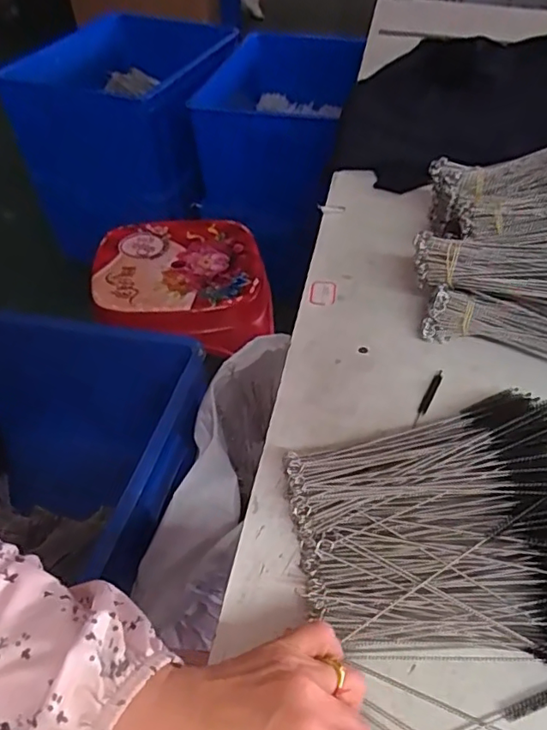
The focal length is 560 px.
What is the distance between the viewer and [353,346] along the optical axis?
0.515 m

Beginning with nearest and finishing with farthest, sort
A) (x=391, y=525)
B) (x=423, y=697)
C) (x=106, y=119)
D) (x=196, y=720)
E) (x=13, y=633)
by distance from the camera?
(x=196, y=720)
(x=13, y=633)
(x=423, y=697)
(x=391, y=525)
(x=106, y=119)

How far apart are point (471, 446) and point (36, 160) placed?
1578 mm

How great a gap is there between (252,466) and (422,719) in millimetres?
466

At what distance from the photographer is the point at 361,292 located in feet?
1.917

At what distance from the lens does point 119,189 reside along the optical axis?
167.2cm

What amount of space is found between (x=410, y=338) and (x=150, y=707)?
379 mm

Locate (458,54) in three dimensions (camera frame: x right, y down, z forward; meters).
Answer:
(0.319, -0.500, 1.035)

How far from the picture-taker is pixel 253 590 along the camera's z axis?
1.111ft

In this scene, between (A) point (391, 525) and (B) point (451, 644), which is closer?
(B) point (451, 644)

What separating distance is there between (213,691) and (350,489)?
6.43 inches

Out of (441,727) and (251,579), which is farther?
(251,579)

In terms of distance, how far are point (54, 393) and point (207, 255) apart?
0.342m

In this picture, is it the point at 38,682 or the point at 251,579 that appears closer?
the point at 38,682

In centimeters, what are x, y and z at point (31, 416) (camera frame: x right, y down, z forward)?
(-38.8, 9.9, 98.5)

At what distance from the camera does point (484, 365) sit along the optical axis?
47.9 cm

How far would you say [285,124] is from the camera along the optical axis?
1438mm

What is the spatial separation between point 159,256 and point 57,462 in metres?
0.392

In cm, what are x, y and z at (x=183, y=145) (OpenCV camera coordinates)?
(-20.6, -51.5, 158.7)

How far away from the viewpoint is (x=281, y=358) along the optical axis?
2.531ft

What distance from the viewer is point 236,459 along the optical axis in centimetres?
72.2

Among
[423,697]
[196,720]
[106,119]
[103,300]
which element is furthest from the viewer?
[106,119]

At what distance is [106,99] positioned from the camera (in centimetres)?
159.2
